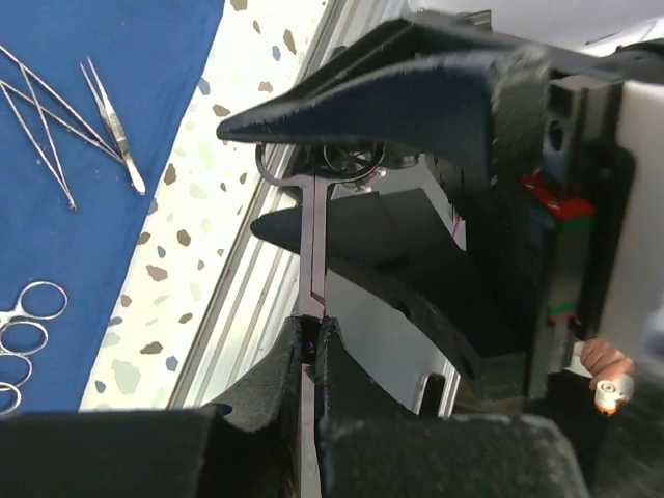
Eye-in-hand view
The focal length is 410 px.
<question>Give me the depth of the spot at <265, 332>.
1: 754 millimetres 2: 446 millimetres 3: 156 millimetres 4: 263 millimetres</question>
<answer>2</answer>
<question>Please estimate how far the spot at <228, 138> lies from the spot at <265, 332>.
1: 328 millimetres 2: 210 millimetres 3: 807 millimetres 4: 515 millimetres</question>
<answer>1</answer>
<question>Guess how far the spot at <297, 234> is from the lens.
1: 109 millimetres 2: 73 millimetres 3: 240 millimetres 4: 161 millimetres</question>
<answer>4</answer>
<question>Estimate, in the real 3D scene, the distance from the spot at <297, 234> to the spot at <624, 137>.
1: 111 millimetres 2: 234 millimetres</question>
<answer>1</answer>
<question>Between the spot at <228, 138> and the spot at <387, 333>, which is at greater depth?
1: the spot at <387, 333> 2: the spot at <228, 138></question>
<answer>1</answer>
<question>What's the camera's distance to the spot at <368, 409>?
1: 66 millimetres 2: 256 millimetres 3: 34 millimetres 4: 130 millimetres</question>
<answer>3</answer>
